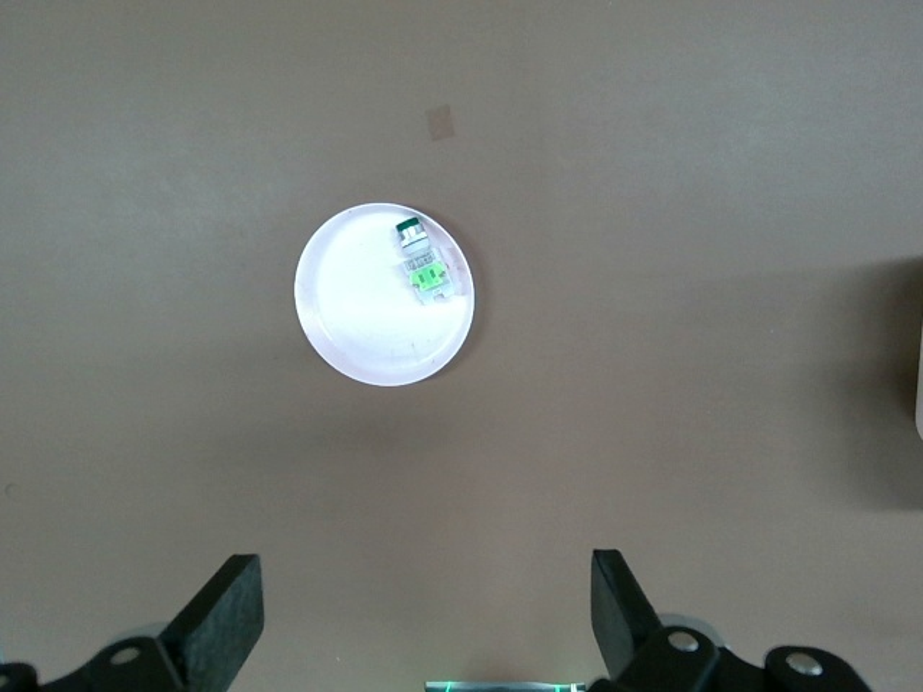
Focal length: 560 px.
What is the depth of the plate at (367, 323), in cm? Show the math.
Physical size ≈ 18.5 cm
Edges: (384, 203), (384, 385)
Size in the image = 385 - 203 = 182 px
Depth = focal length · physical size / size in the image = 560 · 18.5 / 182 = 56.9 cm
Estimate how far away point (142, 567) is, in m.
0.698
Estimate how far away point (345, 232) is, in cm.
56.5
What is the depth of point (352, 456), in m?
0.626
